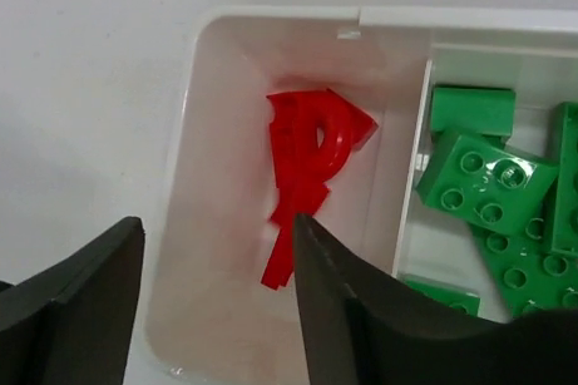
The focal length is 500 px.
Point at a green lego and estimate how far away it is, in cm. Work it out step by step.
Location: (489, 186)
Opposite edges: (429, 161), (540, 204)
Size in pixels = √((540 - 429)² + (204 - 161)²) = 119 px
Actual size ≈ 4.5 cm
Depth = focal length · actual size / size in pixels = 500 · 4.5 / 119 = 18.9 cm
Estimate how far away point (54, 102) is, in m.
0.339
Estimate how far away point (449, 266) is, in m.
0.230
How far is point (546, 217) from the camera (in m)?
0.201
